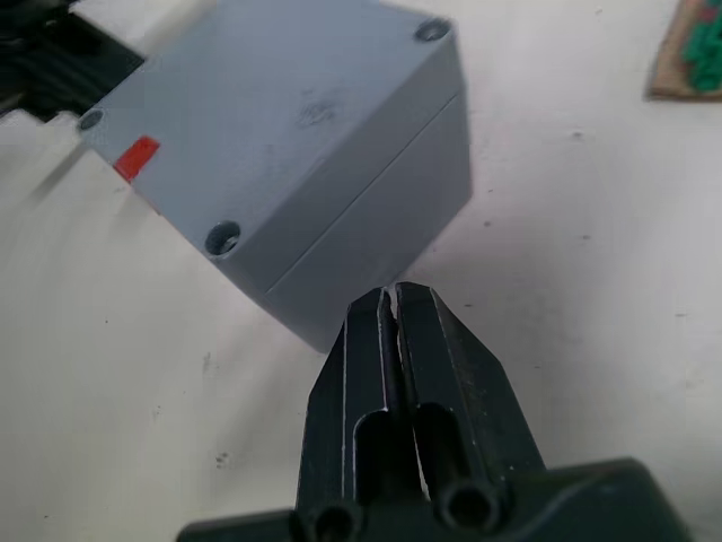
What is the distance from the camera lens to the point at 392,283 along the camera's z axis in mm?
116

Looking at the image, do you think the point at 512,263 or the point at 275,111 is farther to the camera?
the point at 512,263

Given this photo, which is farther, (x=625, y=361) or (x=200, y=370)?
(x=200, y=370)

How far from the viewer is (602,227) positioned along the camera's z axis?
0.118 meters

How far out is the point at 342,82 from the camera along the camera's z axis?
83 mm

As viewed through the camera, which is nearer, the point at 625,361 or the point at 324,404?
the point at 324,404

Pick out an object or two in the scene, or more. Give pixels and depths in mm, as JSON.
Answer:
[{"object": "lid", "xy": [282, 114], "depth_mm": 82}]

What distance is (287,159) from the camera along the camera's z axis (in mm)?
76

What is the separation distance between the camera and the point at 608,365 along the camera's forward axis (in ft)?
0.332

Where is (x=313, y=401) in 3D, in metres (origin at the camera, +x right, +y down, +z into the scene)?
(-0.008, 0.021, 0.069)

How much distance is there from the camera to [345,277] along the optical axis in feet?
0.301

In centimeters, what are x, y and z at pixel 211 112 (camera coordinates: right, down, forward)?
(-3.1, -3.2, 9.0)

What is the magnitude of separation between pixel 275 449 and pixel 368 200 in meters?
0.070

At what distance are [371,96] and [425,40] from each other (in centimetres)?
1.7

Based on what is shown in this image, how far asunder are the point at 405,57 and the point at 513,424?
0.223 ft

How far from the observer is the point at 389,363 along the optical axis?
0.072 metres

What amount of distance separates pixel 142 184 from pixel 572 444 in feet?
0.341

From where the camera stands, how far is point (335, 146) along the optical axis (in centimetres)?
7.6
